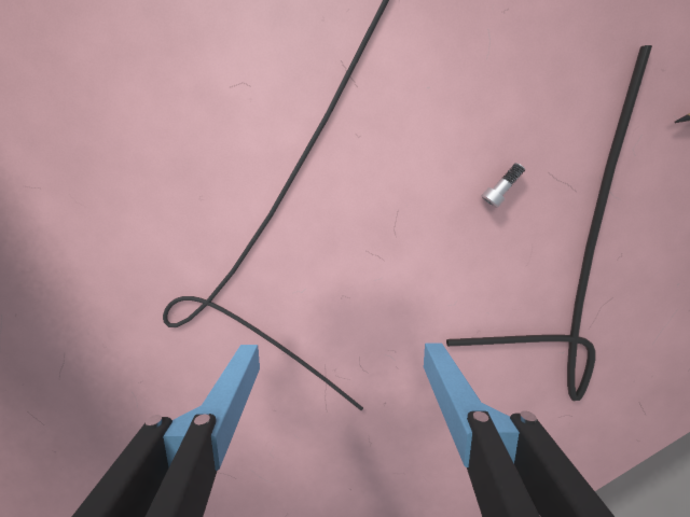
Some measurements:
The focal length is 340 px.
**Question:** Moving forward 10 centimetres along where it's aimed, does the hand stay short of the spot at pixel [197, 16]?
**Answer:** Nope

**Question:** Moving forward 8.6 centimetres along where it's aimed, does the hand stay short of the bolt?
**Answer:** Nope

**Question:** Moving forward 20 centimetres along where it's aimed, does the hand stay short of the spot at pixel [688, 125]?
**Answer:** Nope

